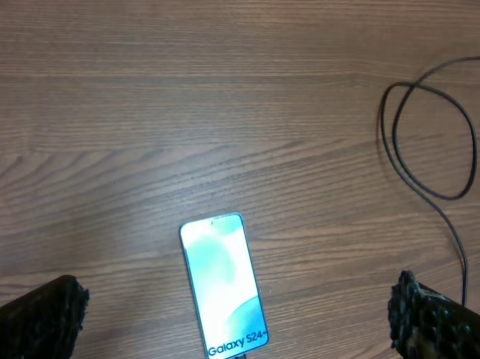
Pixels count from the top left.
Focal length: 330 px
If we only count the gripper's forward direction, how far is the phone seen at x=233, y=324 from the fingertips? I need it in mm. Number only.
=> 189
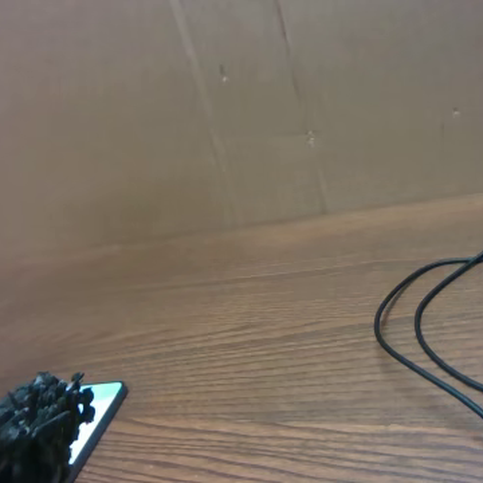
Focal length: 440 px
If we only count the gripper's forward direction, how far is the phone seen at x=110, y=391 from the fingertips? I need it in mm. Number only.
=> 231
